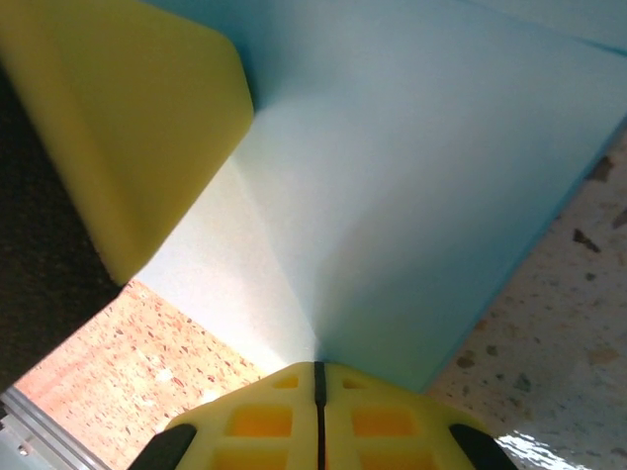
Q: Depth of the spot at (125, 386) minus depth of the spot at (267, 82), in cm? No need to be exact. Leave out the unit.
A: 9
Q: Depth of the spot at (70, 417) minus depth of the spot at (553, 198), in cm? No need to be exact. Leave out the unit.
A: 17
Q: Depth of the spot at (477, 393) minus depth of the spot at (36, 312), in cm? No need to be exact. Leave out the unit.
A: 3
Q: Tell me if the spot at (171, 429) is beyond 3 centimeters from the camera.
A: Yes.
